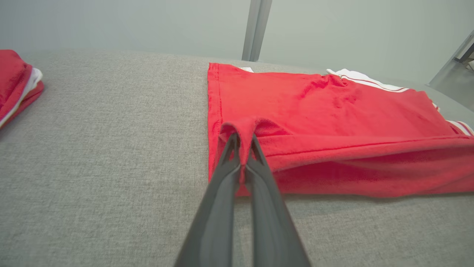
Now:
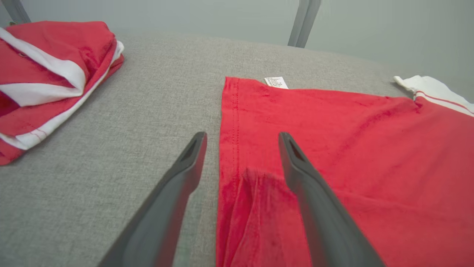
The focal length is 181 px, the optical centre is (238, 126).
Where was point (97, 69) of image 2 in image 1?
[3, 104]
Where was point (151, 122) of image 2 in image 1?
[61, 162]
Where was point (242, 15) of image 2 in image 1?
[193, 32]
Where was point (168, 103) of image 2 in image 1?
[86, 137]
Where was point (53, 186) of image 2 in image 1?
out of view
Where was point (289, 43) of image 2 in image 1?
[242, 58]
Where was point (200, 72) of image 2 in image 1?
[130, 98]
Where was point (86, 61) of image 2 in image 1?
out of view
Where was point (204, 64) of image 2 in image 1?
[137, 88]
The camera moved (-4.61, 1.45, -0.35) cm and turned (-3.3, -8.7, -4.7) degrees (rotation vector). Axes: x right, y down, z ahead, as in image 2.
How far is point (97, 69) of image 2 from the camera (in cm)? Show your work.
Same point in image 1: (3, 104)
Lens distortion: too large to triangulate
Estimated depth ≈ 19.4 cm
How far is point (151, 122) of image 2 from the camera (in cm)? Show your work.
Same point in image 1: (61, 162)
Lens distortion: too large to triangulate
Estimated depth ≈ 17.6 cm
